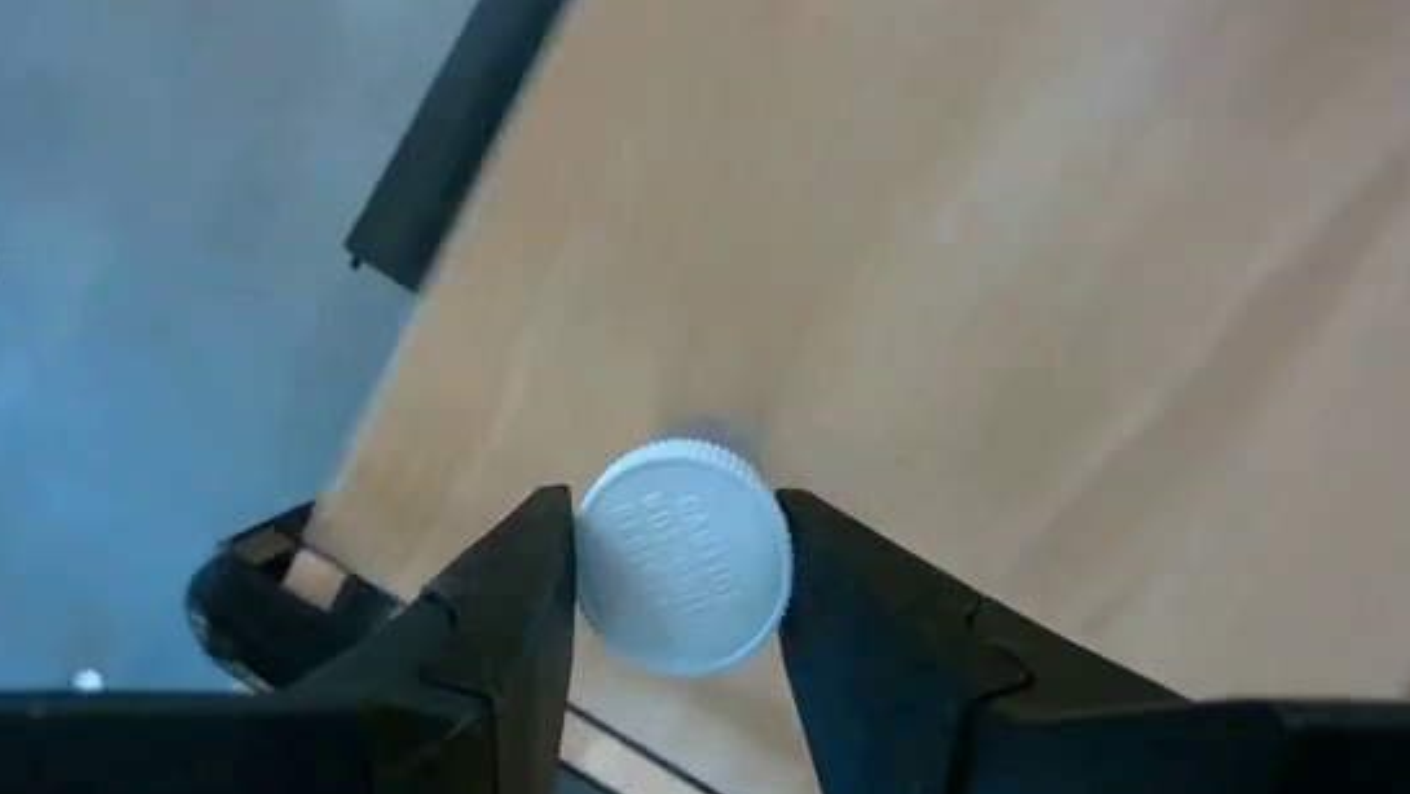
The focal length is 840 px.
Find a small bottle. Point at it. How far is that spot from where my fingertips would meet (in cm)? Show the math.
Where the fingertips would meet: at (689, 531), depth ≈ 11.0 cm
Small bottle: at (681, 554), depth ≈ 9.6 cm
Ahead = object depth - fingertip depth = 9.6 - 11.0 = -1.4 cm
Right of the fingertips ≈ -0.2 cm
Down from the fingertips ≈ 0.0 cm
Total distance = √(ahead² + right² + down²) = √((-1.4)² + (-0.2)² + 0.0²) = 1.4 cm
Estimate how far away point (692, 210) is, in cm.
15.9
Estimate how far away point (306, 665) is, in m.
0.14
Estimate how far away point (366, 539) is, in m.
0.18
